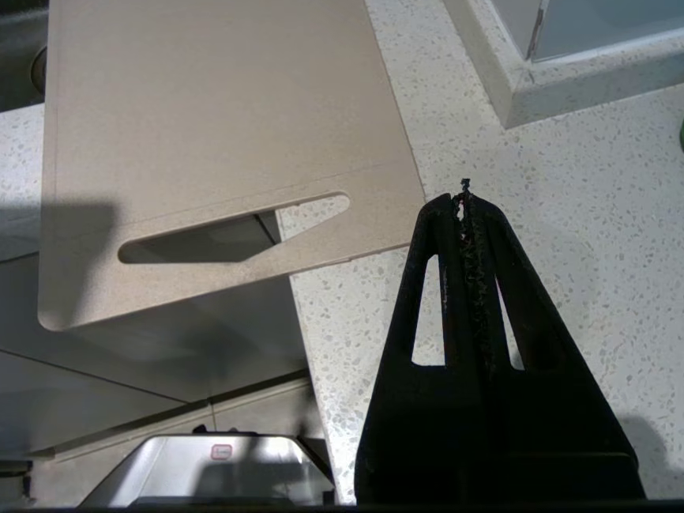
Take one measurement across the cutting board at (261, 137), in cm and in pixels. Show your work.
Physical size ≈ 24.9 cm
Opposite edges: (45, 137), (405, 137)
Size in the image = 405 - 45 = 360 px
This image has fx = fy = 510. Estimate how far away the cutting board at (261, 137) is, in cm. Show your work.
Distance from the camera = focal length * physical size / size in the image = 510 * 24.9 / 360 = 35.3 cm
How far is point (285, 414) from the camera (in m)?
1.05
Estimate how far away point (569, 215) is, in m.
0.33
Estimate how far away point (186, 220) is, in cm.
32.3
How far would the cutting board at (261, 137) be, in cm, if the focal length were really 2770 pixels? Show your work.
Distance from the camera = focal length * physical size / size in the image = 2770 * 24.9 / 360 = 191.6 cm
